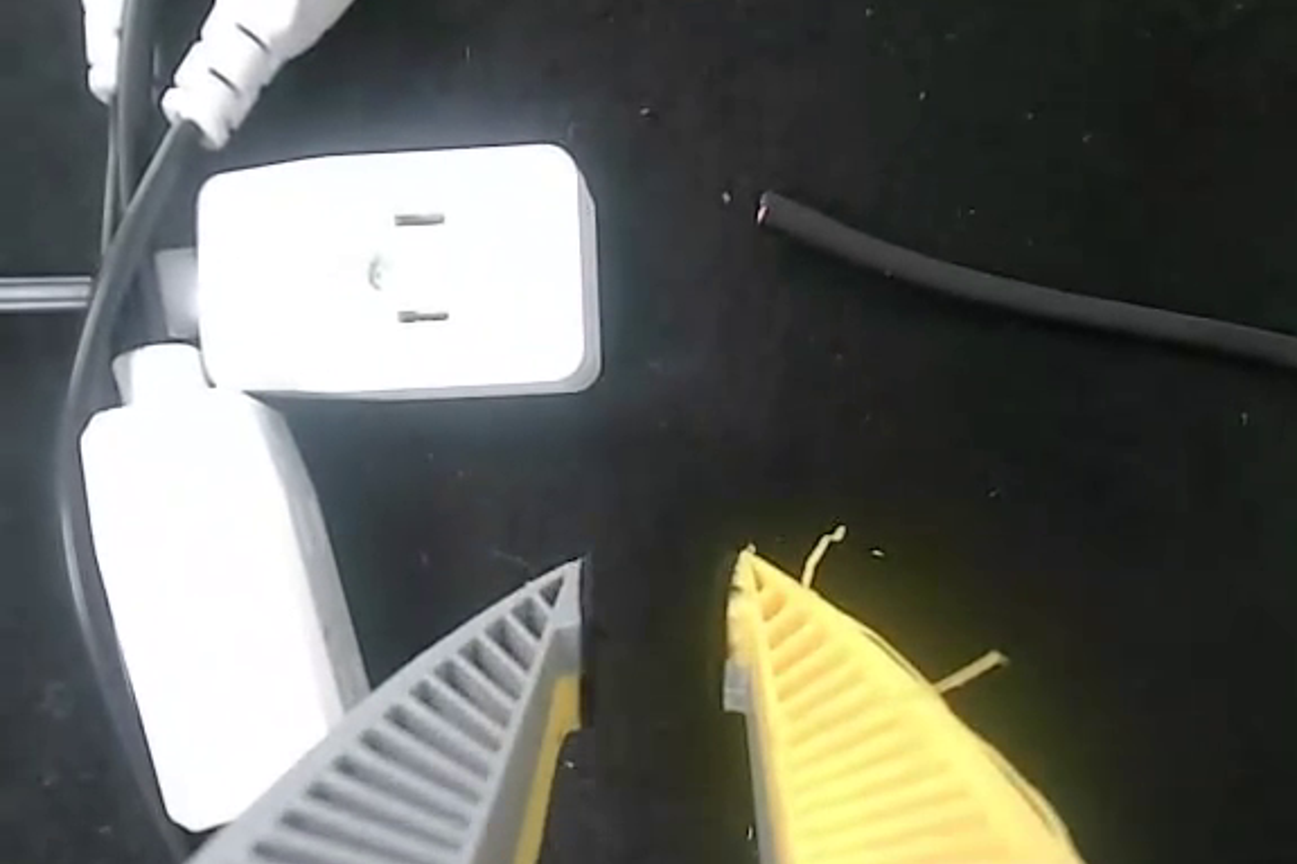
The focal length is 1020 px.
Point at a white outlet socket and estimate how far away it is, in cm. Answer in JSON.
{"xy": [398, 271], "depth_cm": 13.0}
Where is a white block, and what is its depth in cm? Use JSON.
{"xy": [217, 585], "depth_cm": 11.9}
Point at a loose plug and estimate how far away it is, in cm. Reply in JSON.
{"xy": [274, 14], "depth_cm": 13.3}
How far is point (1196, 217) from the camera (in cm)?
15.7
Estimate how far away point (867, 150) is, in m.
0.155
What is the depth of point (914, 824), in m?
0.087
